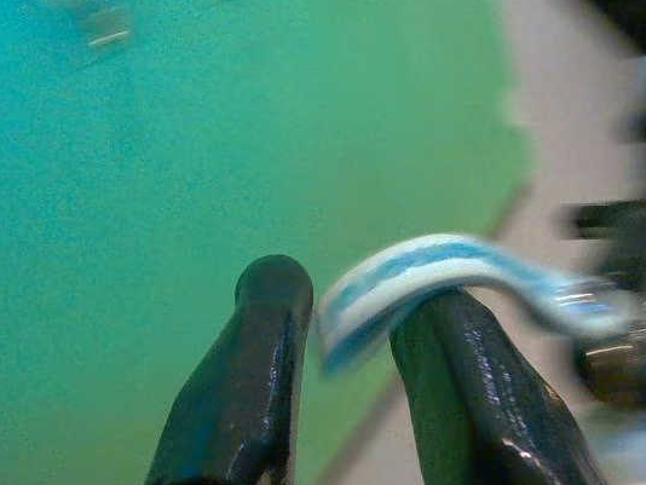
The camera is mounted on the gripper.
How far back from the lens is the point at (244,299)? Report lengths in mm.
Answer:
82 mm
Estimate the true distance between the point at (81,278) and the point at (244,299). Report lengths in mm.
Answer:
166 mm
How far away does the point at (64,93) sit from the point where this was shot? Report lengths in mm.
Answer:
207 mm
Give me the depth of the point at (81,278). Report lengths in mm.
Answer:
218 mm
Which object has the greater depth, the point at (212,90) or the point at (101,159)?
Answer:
the point at (212,90)
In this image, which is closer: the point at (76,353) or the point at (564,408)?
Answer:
the point at (564,408)
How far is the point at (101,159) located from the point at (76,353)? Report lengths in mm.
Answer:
89 mm
